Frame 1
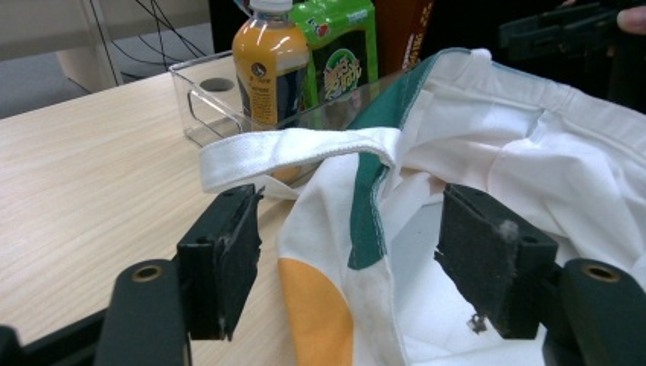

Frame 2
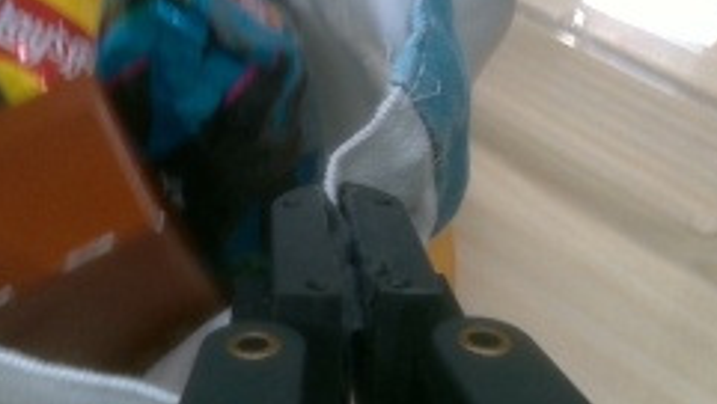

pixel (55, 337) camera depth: 0.165m.
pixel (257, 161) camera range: 0.207m.
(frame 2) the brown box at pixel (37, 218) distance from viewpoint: 0.158m.
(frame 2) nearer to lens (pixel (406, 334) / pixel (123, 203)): Pixel (406, 334).
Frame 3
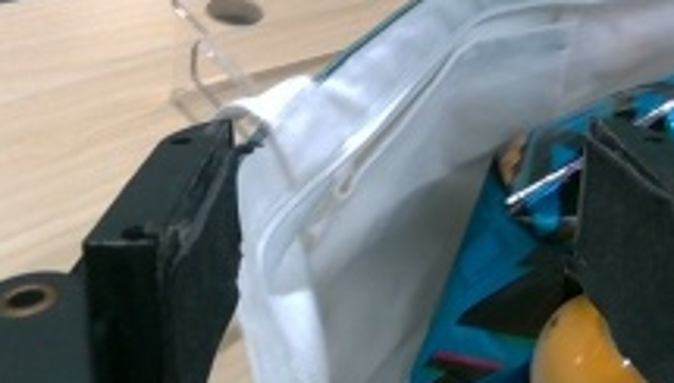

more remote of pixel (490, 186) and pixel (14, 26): Pixel (14, 26).
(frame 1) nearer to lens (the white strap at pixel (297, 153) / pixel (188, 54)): The white strap at pixel (297, 153).
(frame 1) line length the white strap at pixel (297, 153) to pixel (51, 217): 0.256m.
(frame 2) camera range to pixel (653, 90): 0.375m.
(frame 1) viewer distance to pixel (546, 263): 0.068m.
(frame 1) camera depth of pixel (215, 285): 0.070m.
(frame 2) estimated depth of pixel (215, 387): 0.062m.
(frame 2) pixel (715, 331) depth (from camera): 0.306m.
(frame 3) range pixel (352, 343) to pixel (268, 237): 0.108m.
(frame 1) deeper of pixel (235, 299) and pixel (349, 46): Pixel (349, 46).
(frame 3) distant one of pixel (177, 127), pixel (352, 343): Pixel (177, 127).
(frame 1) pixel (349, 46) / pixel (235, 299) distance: 0.308m.
